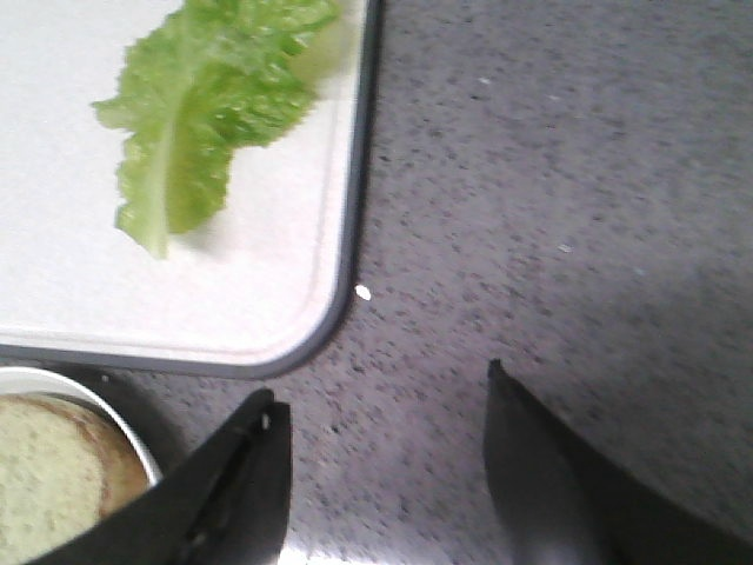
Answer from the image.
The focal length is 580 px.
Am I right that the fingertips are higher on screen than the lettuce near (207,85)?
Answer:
no
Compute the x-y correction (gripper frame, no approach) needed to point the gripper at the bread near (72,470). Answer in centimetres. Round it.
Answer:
12 centimeters left and 8 centimeters down
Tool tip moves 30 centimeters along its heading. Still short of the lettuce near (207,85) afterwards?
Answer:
no
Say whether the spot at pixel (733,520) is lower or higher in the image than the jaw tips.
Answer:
lower
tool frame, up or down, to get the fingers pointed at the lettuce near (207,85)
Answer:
up
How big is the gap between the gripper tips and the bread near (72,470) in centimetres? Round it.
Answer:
roughly 16 centimeters
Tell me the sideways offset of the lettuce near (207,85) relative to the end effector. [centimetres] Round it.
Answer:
8 centimeters left
